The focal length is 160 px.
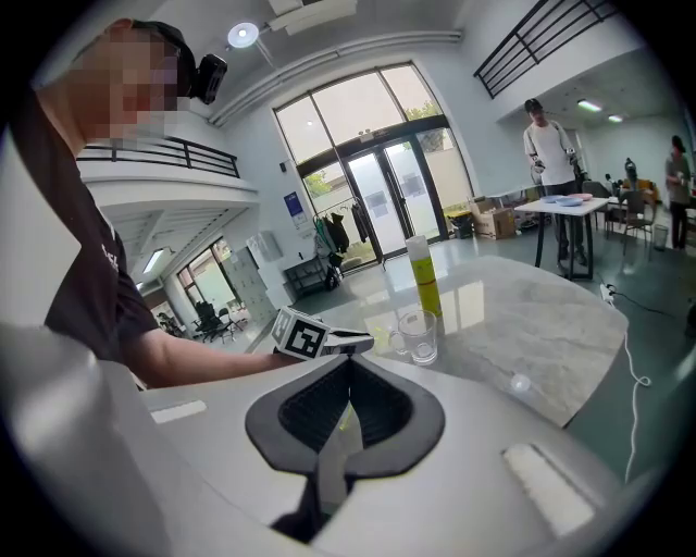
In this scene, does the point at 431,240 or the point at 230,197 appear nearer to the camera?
the point at 230,197

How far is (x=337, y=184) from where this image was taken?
315.8 centimetres

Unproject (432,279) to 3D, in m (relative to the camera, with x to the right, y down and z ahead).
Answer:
(0.218, 0.011, 0.413)

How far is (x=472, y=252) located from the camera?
2.31m

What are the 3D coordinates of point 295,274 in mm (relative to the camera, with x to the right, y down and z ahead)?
(-1216, -8, 3504)

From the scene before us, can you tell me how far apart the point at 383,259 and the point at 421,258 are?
303.9cm

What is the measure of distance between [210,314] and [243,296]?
6.062 feet

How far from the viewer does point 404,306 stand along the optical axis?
0.57 meters

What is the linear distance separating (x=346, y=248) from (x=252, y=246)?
6.303 ft

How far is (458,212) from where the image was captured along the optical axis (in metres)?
2.99

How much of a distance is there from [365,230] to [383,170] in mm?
1374

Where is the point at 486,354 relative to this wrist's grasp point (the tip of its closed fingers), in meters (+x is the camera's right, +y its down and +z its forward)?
(0.294, 0.114, 0.163)

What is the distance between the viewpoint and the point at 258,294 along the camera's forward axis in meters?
3.38

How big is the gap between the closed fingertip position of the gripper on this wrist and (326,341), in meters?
0.19

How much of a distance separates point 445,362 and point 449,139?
14.355 ft

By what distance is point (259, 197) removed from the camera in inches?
121.68

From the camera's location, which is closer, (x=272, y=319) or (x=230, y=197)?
(x=230, y=197)

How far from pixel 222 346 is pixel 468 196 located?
6.38 m

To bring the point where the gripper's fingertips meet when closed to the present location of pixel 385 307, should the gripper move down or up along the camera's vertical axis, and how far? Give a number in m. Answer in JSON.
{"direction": "down", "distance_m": 0.071}

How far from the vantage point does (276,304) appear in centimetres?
330.5

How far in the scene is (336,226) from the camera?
306.7 centimetres

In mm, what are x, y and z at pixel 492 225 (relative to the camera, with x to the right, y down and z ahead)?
(2511, -877, 2333)

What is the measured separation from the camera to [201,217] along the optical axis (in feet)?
8.95

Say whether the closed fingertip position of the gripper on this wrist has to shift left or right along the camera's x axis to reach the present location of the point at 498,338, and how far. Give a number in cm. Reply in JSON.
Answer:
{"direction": "right", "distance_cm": 34.0}

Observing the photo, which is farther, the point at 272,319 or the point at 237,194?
the point at 272,319
